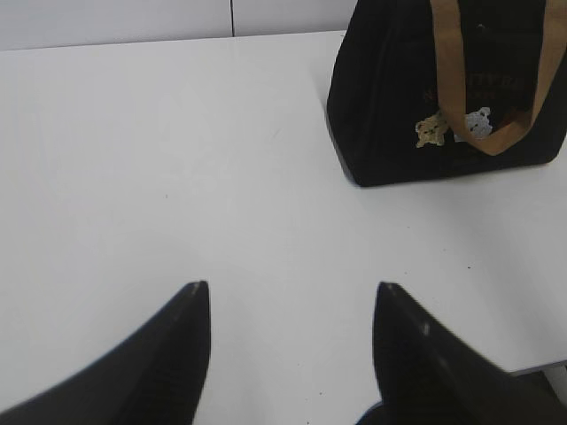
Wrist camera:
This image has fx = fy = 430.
Q1. Checking: how far is point (267, 33) from the bag located at (381, 106)? No need to be exact.
A1. 36 centimeters

Q2. What's the z-distance of the bag located at (381, 106) from the camera? No need to be exact.
A2. 40 centimeters

Q3. Where along the depth axis is point (267, 33), counting from the camera? No need to be exact.
A3. 69 centimeters

Q4. Work out how far point (73, 384) is from the camera's viewpoint. No need to be exact.
A4. 7 centimeters

Q5. Camera distance of point (72, 95)? No need to be exact.
A5. 56 centimeters

Q6. please estimate depth for point (535, 341)
No need to be exact.
A6. 36 centimeters

